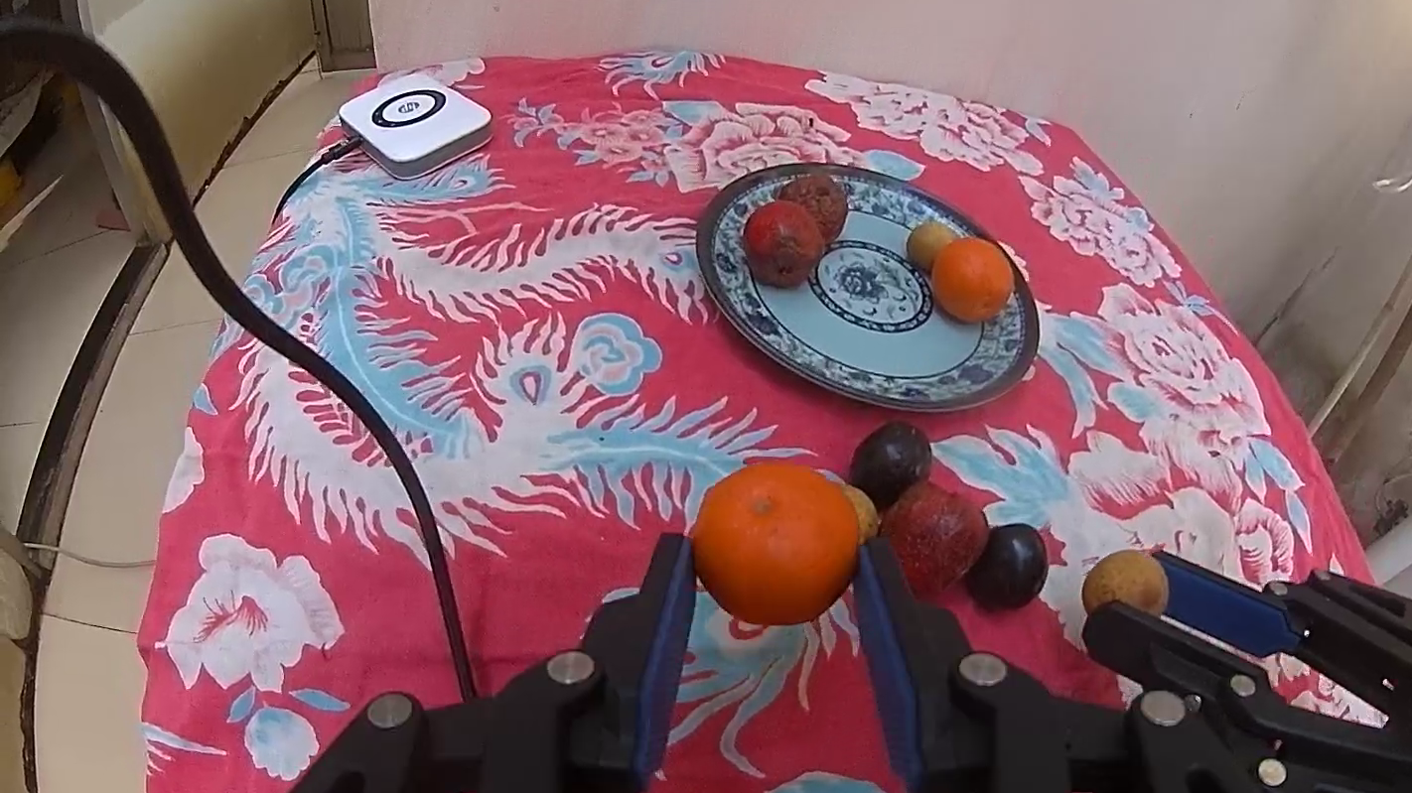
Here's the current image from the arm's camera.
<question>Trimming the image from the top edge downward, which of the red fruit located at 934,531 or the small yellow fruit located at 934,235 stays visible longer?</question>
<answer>The red fruit</answer>
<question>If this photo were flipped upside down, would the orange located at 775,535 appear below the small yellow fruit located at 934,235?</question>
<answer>No</answer>
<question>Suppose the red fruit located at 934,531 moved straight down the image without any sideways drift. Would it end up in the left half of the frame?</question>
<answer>No</answer>
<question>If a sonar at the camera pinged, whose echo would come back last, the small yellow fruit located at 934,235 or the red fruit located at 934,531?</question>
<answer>The small yellow fruit</answer>
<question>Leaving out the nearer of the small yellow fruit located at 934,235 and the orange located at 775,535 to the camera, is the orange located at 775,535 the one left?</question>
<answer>No</answer>
